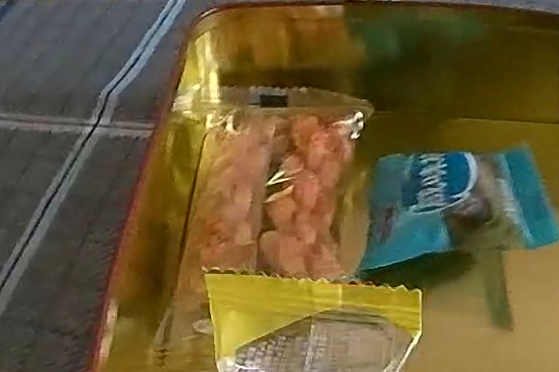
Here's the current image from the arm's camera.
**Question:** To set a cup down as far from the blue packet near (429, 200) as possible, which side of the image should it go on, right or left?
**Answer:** left

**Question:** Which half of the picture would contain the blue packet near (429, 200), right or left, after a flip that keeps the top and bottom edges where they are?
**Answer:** left

